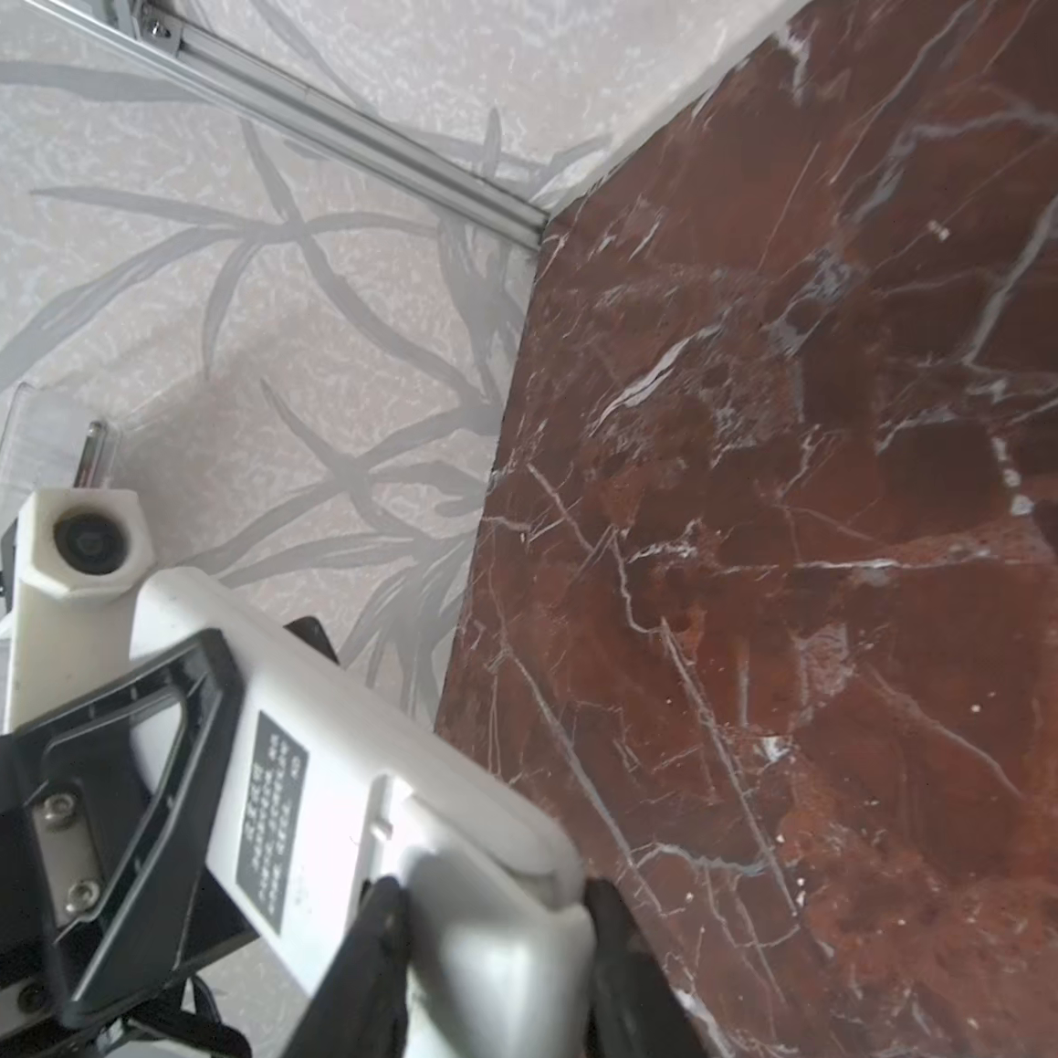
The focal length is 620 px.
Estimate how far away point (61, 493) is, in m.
0.192
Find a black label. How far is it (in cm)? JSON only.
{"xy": [280, 759], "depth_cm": 11.6}
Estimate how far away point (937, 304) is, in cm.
23.5
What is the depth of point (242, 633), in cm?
13.0
